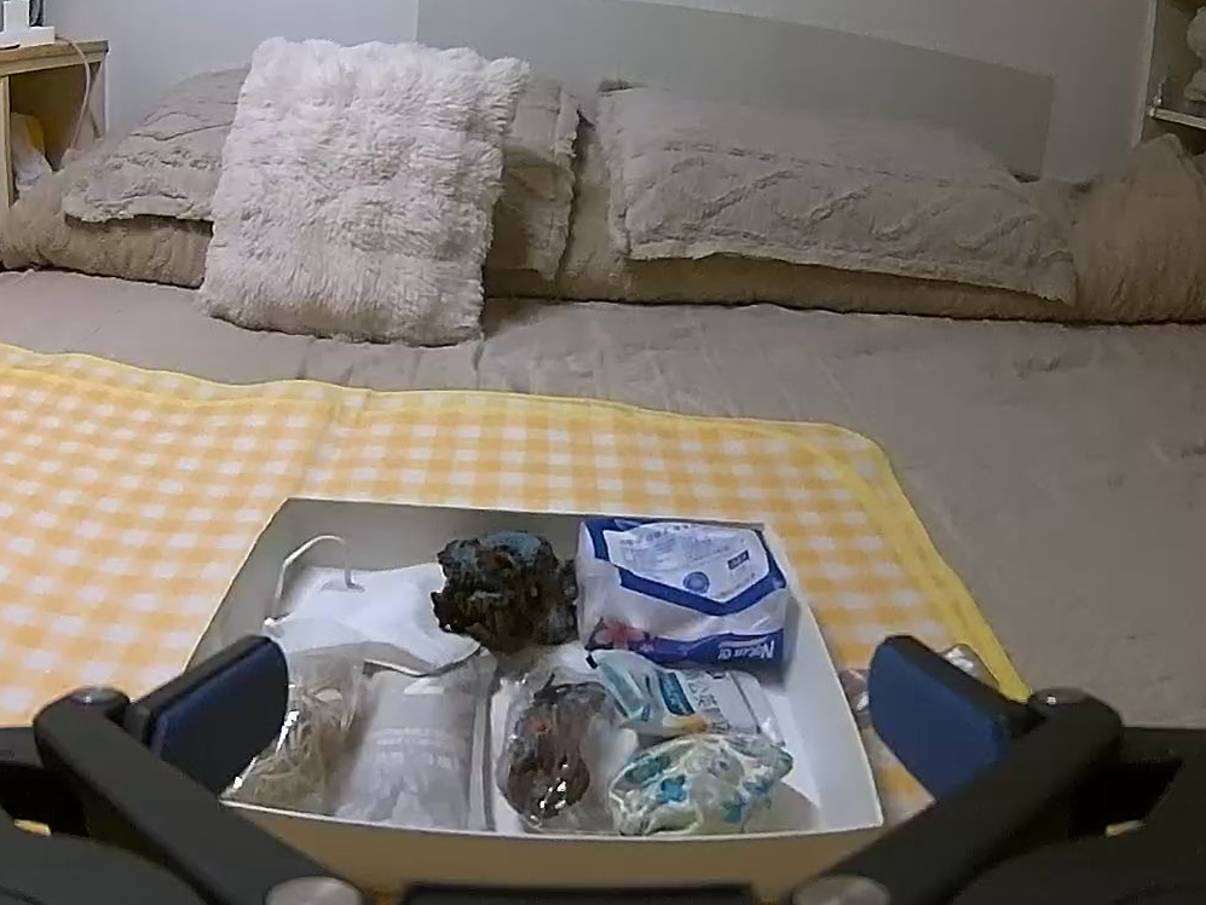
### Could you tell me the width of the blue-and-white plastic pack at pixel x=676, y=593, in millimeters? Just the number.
120

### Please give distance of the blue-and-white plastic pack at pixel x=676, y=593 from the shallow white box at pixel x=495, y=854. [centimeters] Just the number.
22.1

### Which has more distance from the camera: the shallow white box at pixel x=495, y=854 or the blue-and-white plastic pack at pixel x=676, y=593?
blue-and-white plastic pack

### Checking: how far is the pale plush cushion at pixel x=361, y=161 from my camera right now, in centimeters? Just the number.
97.4

